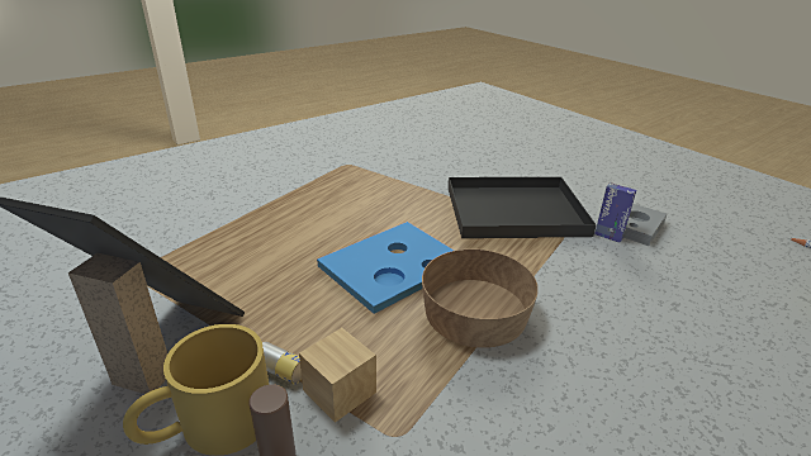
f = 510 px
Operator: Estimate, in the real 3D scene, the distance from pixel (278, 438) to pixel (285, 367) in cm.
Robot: 10 cm.
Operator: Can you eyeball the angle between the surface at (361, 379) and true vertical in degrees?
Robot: 0°.
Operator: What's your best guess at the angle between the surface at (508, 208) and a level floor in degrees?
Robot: 0°.
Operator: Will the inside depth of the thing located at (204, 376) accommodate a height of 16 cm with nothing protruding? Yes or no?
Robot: No.
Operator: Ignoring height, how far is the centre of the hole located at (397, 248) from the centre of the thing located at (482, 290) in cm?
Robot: 15 cm.
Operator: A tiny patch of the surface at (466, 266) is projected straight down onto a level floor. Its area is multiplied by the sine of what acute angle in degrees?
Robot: 8°.
